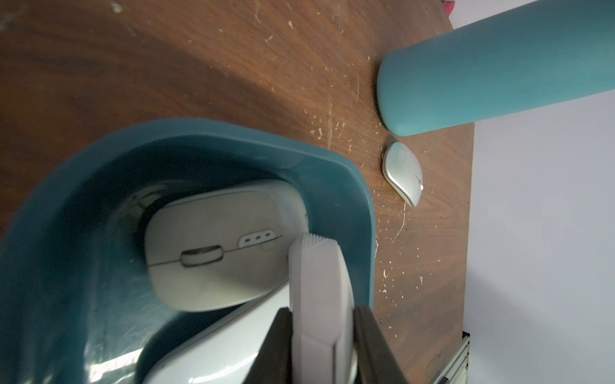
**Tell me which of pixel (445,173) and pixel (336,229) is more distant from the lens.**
Pixel (445,173)

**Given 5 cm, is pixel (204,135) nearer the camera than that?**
No

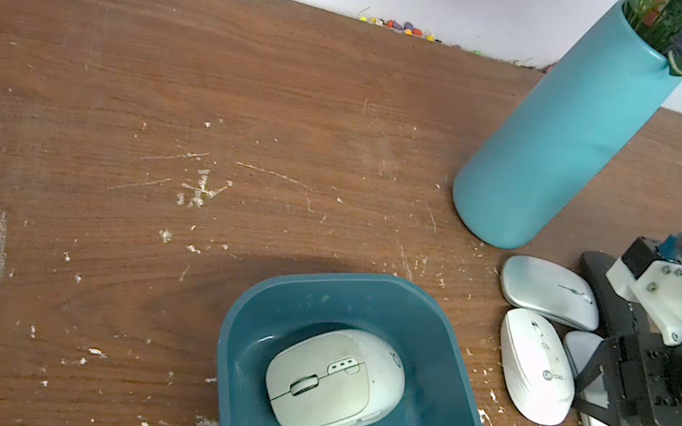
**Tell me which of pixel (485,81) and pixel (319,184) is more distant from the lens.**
Pixel (485,81)

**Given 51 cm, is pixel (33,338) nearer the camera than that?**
Yes

